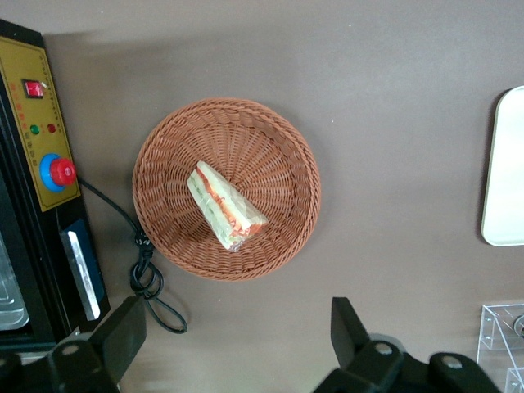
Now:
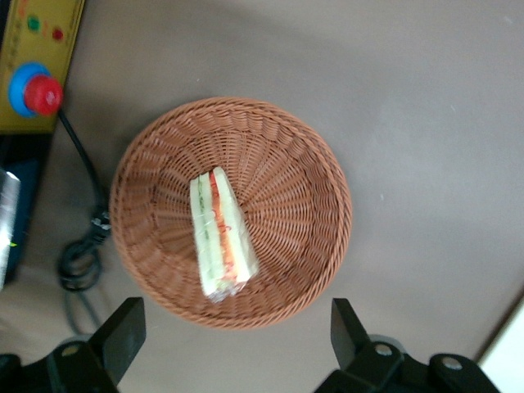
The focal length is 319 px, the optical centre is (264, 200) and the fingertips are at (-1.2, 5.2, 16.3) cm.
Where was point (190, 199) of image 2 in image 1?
[191, 193]
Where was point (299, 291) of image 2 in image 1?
[302, 221]
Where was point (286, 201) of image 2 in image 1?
[261, 161]
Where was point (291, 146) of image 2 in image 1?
[242, 119]
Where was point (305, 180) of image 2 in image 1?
[267, 139]
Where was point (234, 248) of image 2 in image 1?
[231, 209]
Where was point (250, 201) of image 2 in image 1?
[235, 174]
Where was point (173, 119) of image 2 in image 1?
[150, 144]
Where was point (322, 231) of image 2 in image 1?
[297, 170]
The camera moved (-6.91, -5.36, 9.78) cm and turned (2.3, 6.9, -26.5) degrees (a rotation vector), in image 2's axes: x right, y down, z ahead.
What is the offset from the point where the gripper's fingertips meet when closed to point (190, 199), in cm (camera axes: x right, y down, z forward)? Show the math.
In image 1: (191, 193)
Lens distortion: small
Corrected for the turn = (191, 193) rotated by (-2.3, -6.9, 26.5) degrees = (159, 164)
Shift in y = 164 - 199 = -35 px
Pixels from centre = 164 - 200 = -36 px
Depth = (focal length * move down - pixels from centre * move ahead) / shift = (319 * (-5.36) - (-36) * 9.78) / (-35) = (-1709.84 - (-352.08)) / (-35) = -1357.76 / (-35) = 38.8 cm
Right of the camera = (x - centre x) * depth / focal length = (190 - 264) * 38.8 / 319 = -9.0 cm
Down from the camera = (y - centre y) * depth / focal length = (199 - 200) * 38.8 / 319 = -0.1 cm
Offset = (right, down, depth) - fingertips = (-9.0, -0.1, 38.8) - (-1.2, 5.2, 16.3) = (-7.8, -5.3, 22.5) cm
Between the fingers? no
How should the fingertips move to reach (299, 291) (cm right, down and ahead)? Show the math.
In image 1: (302, 221)
Lens distortion: small
Corrected for the turn = (302, 221) rotated by (-2.3, -6.9, 26.5) degrees = (249, 239)
Shift in y = 239 - 291 = -52 px
Pixels from centre = 239 - 200 = 39 px
Depth = (focal length * move down - pixels from centre * move ahead) / shift = (319 * (-5.36) - 39 * 9.78) / (-52) = (-1709.84 - 381.42) / (-52) = -2091.26 / (-52) = 40.2 cm
Right of the camera = (x - centre x) * depth / focal length = (299 - 264) * 40.2 / 319 = 4.4 cm
Down from the camera = (y - centre y) * depth / focal length = (291 - 200) * 40.2 / 319 = 11.5 cm
Offset = (right, down, depth) - fingertips = (4.4, 11.5, 40.2) - (-1.2, 5.2, 16.3) = (5.6, 6.3, 23.9) cm
Between the fingers? no
